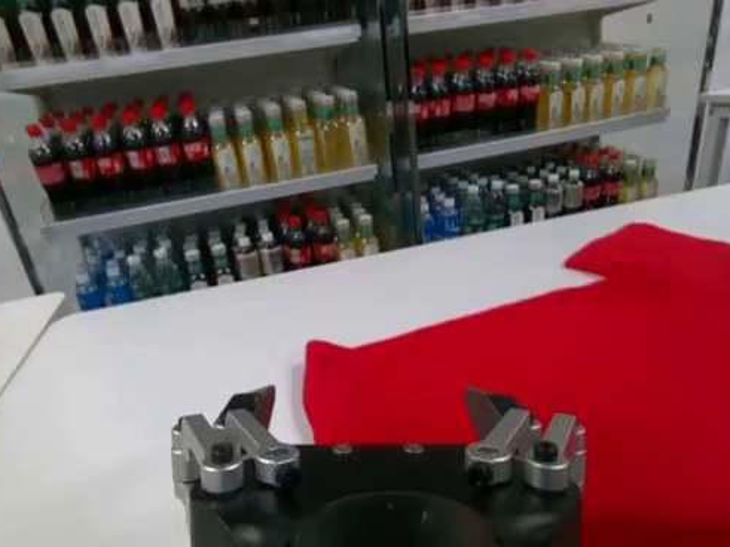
Work out how far the surface at (598, 410) is from the shirt near (576, 358). Answer in mm. A rough figure will do. I'd say 62 millimeters.
Which of these is closer to the viewer: the shirt near (576, 358) or the surface at (277, 244)? The shirt near (576, 358), I think.
Estimate the distance from the camera to the surface at (574, 208). Answer in mm. A rough figure will do. I'd say 1650 millimeters.
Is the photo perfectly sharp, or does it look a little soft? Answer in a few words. A little soft and blurry
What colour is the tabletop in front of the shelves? The tabletop is white.
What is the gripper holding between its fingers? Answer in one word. Nothing
